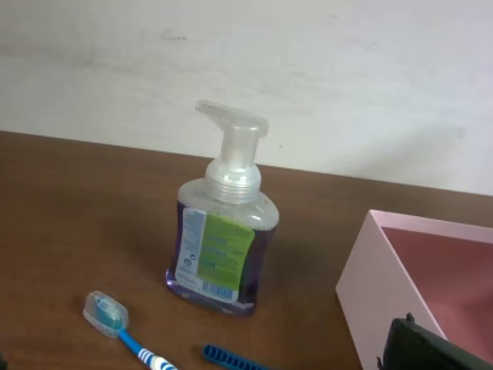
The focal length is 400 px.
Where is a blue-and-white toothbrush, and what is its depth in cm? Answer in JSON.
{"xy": [104, 310], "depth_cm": 30.1}
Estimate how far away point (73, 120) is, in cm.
60.7
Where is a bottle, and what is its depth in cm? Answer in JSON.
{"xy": [228, 215], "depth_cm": 29.1}
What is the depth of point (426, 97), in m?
0.577
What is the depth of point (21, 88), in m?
0.584
